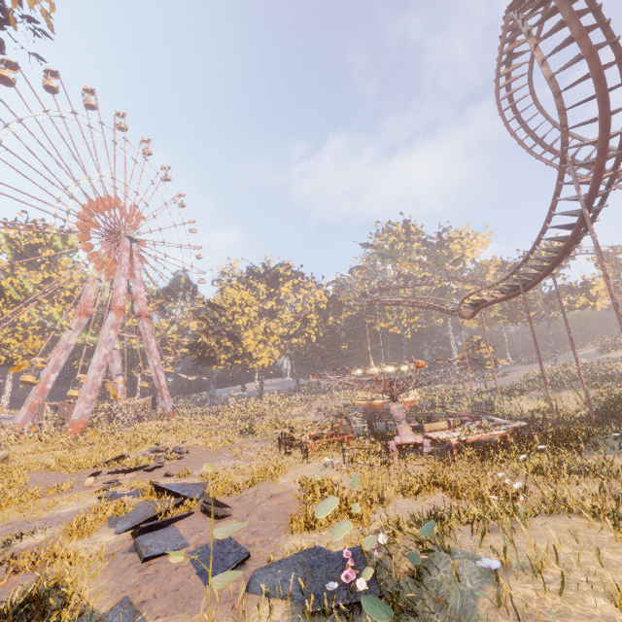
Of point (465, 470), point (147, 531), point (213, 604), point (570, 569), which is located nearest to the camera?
point (570, 569)

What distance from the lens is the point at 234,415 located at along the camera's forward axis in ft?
143

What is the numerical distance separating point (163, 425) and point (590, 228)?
46758mm

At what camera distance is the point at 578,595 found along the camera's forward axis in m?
3.52

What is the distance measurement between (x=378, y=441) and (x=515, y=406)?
17.7m

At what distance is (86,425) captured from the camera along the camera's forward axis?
3334 cm

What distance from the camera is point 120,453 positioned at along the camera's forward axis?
21.7 meters

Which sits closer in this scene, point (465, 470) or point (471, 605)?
point (471, 605)

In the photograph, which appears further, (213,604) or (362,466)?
(362,466)

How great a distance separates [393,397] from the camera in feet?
61.2

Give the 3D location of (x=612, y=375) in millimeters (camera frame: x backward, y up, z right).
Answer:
(-31594, -6566, 30656)

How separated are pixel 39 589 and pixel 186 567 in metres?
2.78

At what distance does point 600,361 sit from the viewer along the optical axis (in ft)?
138

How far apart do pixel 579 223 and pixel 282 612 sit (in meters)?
19.5

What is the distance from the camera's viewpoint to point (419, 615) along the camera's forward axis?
434cm

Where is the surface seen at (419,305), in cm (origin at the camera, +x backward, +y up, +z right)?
(-3806, 65, 1326)

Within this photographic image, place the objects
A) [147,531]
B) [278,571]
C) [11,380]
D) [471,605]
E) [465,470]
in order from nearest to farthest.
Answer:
[471,605] < [278,571] < [147,531] < [465,470] < [11,380]

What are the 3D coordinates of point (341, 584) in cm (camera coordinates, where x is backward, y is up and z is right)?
(-510, -448, 50)

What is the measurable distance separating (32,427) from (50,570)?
1030cm

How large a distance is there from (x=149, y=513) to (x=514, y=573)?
962 cm

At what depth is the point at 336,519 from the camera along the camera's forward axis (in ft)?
26.3

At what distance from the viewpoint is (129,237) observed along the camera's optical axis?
46.2 meters

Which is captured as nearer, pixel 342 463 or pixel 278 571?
pixel 278 571
